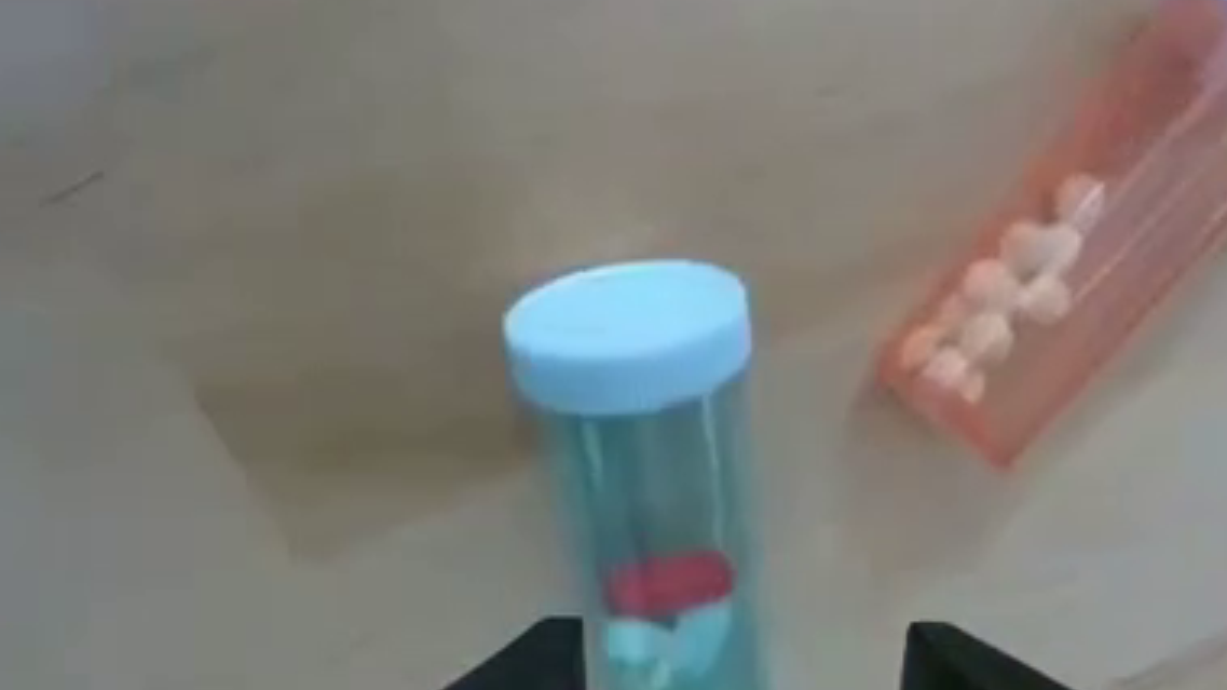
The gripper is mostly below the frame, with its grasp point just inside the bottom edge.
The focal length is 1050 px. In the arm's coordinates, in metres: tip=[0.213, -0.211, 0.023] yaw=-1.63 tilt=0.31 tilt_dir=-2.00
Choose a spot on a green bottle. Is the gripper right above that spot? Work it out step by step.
Green bottle: pixel (658, 513)
Where the gripper would land: (666, 515)
Offset right in the picture ≈ -0.001 m
Offset up in the picture ≈ 0.000 m
Picture right, in the arm's axes = (cos(yaw), sin(yaw)) = (cos(-1.63), sin(-1.63)) = (-0.059, -0.998)
Picture up, in the arm's axes = (-sin(yaw), cos(yaw)) = (0.998, -0.059)
Move = offset right × picture right + offset up × picture up = -0.001 × (-0.059, -0.998) + 0.000 × (0.998, -0.059) = (0.000, 0.001) m
Goal = tip + move = (0.213, -0.211) + (0.000, 0.001) = (0.213, -0.210) m
Length of the move = √(0.000² + 0.001²) = 0.001 m
Lined up (within 0.02 m)? 0.001 < 0.02, so yes
